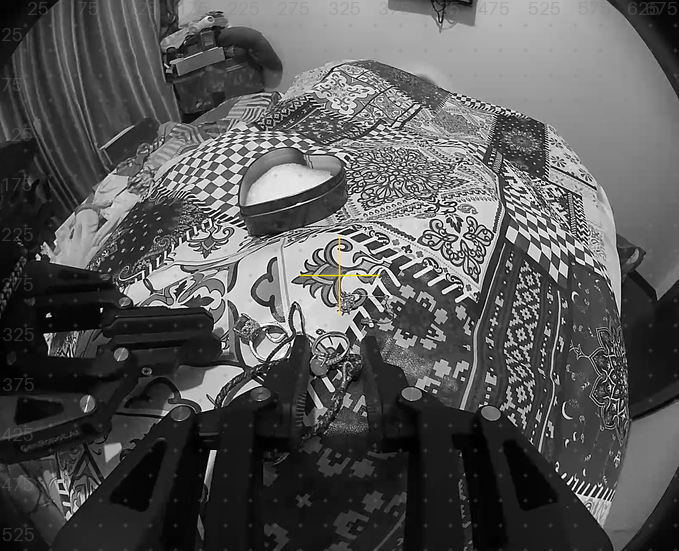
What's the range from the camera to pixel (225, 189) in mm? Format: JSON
{"value_mm": 281}

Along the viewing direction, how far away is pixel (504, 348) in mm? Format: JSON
{"value_mm": 137}

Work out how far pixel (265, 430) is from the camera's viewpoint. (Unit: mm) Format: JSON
{"value_mm": 66}

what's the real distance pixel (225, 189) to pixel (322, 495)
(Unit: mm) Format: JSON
{"value_mm": 306}

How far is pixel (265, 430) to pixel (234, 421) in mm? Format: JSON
{"value_mm": 9}

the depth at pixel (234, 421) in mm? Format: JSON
{"value_mm": 64}

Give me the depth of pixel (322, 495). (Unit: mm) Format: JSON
{"value_mm": 76}

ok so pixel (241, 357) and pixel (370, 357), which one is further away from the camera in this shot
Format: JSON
{"value": "pixel (241, 357)"}

